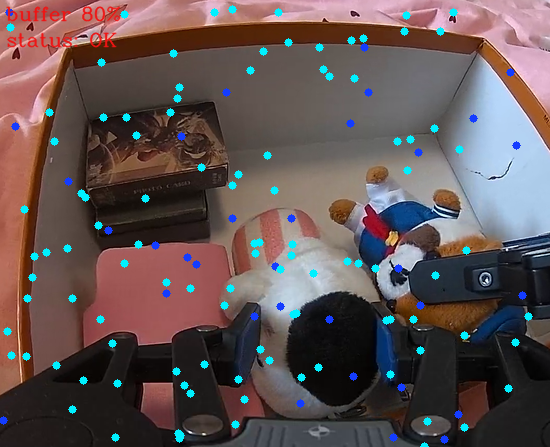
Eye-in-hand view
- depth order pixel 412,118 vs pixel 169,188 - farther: pixel 412,118
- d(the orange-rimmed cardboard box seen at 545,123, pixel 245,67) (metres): 0.19
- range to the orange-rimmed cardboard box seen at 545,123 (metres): 0.20
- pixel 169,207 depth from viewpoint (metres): 0.22
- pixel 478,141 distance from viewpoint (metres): 0.27
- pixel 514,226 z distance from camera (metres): 0.24
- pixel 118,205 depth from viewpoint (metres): 0.21
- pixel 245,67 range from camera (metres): 0.22
